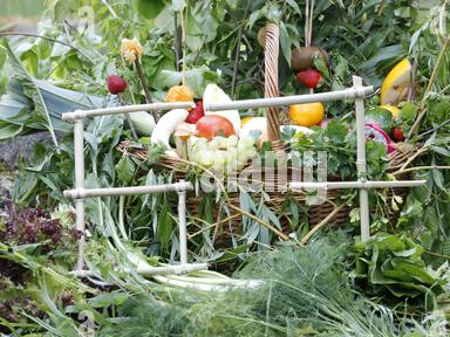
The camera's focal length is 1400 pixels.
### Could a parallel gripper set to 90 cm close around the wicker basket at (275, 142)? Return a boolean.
true

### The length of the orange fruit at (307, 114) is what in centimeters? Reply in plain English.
About 7 cm.

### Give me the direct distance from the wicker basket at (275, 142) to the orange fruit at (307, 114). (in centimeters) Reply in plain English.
Looks like 23 cm.

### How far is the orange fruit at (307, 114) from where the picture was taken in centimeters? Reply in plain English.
Roughly 267 cm.

